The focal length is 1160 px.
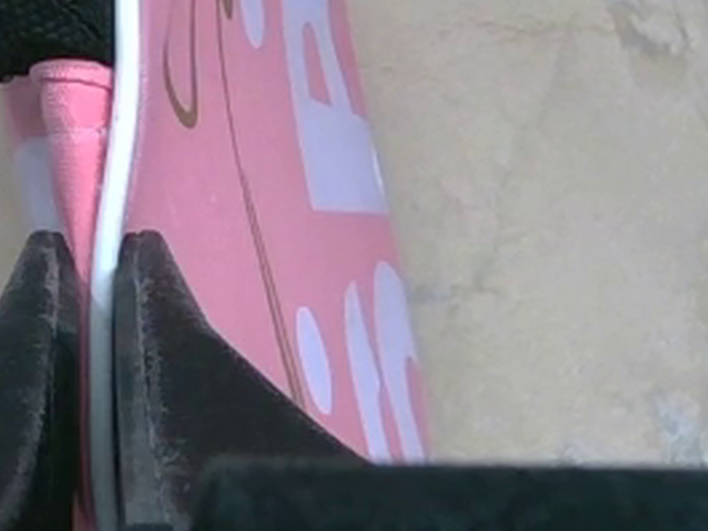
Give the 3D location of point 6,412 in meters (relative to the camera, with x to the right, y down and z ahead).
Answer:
(-0.026, 0.011, 0.085)

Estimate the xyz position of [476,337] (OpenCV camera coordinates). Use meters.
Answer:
(0.036, 0.022, 0.387)

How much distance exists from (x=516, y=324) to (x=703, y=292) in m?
0.067

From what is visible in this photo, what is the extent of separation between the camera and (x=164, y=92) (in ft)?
0.481

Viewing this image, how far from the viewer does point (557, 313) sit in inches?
15.61

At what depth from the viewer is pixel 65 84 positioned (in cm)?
12.5

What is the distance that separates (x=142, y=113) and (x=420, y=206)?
0.255m

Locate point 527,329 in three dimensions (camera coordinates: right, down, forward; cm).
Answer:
(5.2, 1.9, 39.3)

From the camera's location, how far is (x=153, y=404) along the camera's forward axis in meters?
0.089

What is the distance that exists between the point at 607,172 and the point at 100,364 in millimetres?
329

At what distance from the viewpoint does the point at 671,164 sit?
1.363 feet

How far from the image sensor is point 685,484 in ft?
0.124

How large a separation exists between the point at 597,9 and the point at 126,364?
34.3cm

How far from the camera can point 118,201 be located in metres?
0.127

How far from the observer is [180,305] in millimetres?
113

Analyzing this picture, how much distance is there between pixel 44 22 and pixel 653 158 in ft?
1.045

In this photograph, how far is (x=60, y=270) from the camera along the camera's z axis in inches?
4.82
